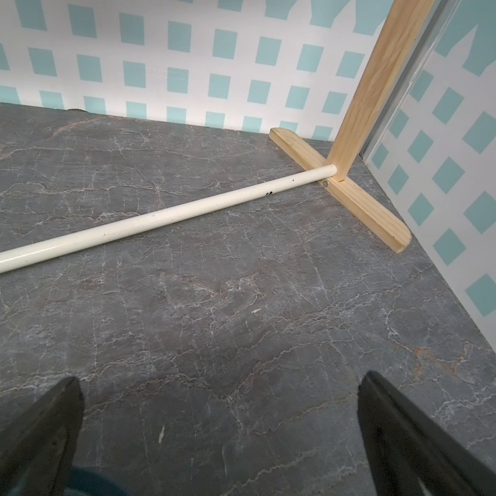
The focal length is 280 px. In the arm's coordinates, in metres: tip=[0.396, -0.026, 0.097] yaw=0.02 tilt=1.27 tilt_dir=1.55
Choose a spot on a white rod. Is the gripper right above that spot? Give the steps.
White rod: at (84, 243)
Going straight down, the gripper lands at: (203, 459)
Error right in the picture ≈ -0.107 m
Error up in the picture ≈ 0.133 m
Picture right, in the arm's axes = (cos(yaw), sin(yaw)) = (cos(0.02), sin(0.02)) = (1.000, 0.020)
Picture up, in the arm's axes = (-sin(yaw), cos(yaw)) = (-0.020, 1.000)
Move = error right × picture right + error up × picture up = -0.107 × (1.000, 0.020) + 0.133 × (-0.020, 1.000) = (-0.110, 0.131) m
New position = tip + move = (0.396, -0.026) + (-0.110, 0.131) = (0.286, 0.105) m
Length of the move = √((-0.110)² + 0.131²) = 0.171 m
Lined up (within 0.02 m)? 0.171 ≥ 0.02, so no
